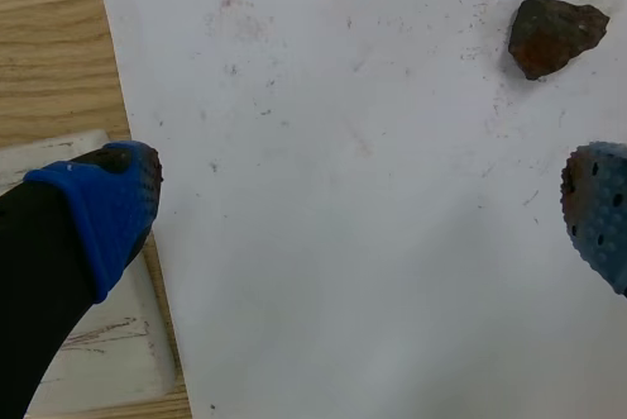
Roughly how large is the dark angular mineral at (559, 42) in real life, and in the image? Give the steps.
Real size ≈ 2.4 cm
Opposite edges: (510, 33), (590, 48)
Apparent size = √((590 - 510)² + (48 - 33)²) = 81 px
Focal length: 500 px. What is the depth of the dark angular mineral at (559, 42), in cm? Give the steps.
Depth = focal length × real size / apparent size = 500 × 2.4 / 81 = 14.8 cm
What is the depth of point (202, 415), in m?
0.197
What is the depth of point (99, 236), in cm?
9.0
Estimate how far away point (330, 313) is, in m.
0.187
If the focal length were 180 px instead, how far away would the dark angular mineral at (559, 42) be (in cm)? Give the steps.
Depth = focal length × real size / apparent size = 180 × 2.4 / 81 = 5.3 cm
